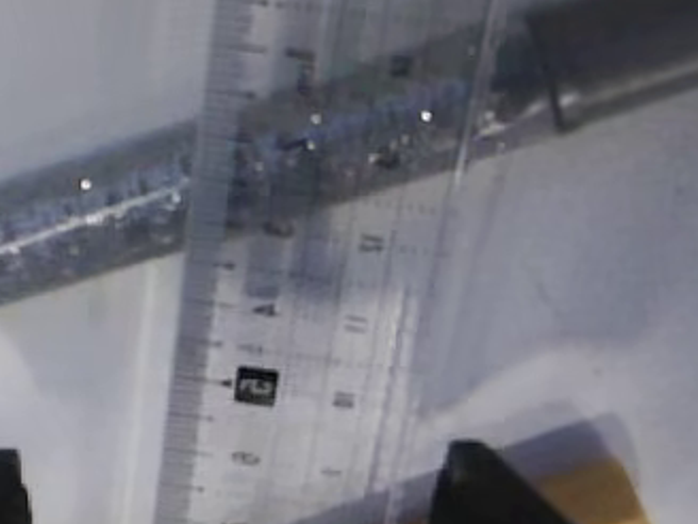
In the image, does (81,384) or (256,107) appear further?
(81,384)

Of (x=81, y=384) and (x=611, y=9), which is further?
(x=81, y=384)

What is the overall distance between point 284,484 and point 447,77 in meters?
0.05

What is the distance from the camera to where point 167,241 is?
0.12 meters

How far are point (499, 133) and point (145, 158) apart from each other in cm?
4.1

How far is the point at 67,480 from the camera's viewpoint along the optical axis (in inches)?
5.75

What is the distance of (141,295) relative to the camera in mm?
135

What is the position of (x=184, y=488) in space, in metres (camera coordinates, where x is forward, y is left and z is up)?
(0.130, 0.021, -0.029)

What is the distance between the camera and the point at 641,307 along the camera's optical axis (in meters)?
0.14

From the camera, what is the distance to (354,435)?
130mm

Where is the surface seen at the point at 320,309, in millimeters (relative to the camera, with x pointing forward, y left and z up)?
(126, 3, -6)

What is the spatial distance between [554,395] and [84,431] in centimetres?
6.4

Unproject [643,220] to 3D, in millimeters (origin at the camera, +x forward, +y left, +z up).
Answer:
(135, -36, 5)

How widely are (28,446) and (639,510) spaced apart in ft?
0.27

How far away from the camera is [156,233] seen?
0.12 m

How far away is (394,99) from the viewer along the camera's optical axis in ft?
0.38

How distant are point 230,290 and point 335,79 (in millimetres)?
28

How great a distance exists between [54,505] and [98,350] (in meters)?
0.03

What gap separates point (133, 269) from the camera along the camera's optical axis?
134 millimetres

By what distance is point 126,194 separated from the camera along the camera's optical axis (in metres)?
0.12
